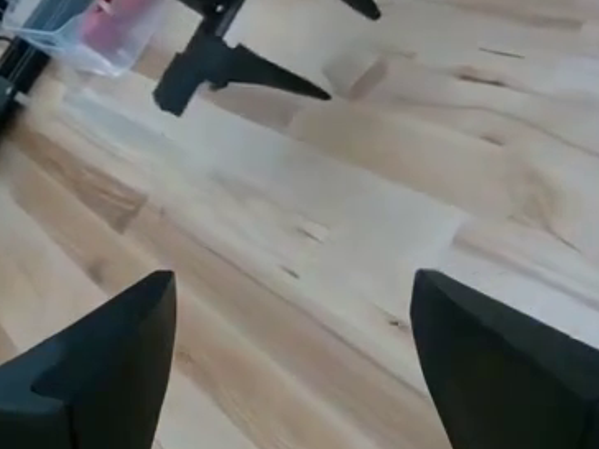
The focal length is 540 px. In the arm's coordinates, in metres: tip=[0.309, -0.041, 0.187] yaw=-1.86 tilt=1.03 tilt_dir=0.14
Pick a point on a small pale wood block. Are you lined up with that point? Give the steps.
Small pale wood block: pixel (357, 73)
Spot straight below the gripper: (508, 422)
Offset right in the image ≈ -0.043 m
Offset up in the image ≈ 0.235 m
Image right, in the arm's axes = (cos(yaw), sin(yaw)) = (cos(-1.86), sin(-1.86)) = (-0.285, -0.958)
Image up, in the arm's axes = (-sin(yaw), cos(yaw)) = (0.958, -0.285)
Move = offset right * image right + offset up * image up = -0.043 * (-0.285, -0.958) + 0.235 * (0.958, -0.285) = (0.237, -0.026) m
New position = tip + move = (0.309, -0.041) + (0.237, -0.026) = (0.546, -0.067) m
Distance to move = sqrt(0.237^2 + (-0.026)^2) = 0.238 m
Lined up (within 0.02 m)? 0.238 >= 0.02, so no
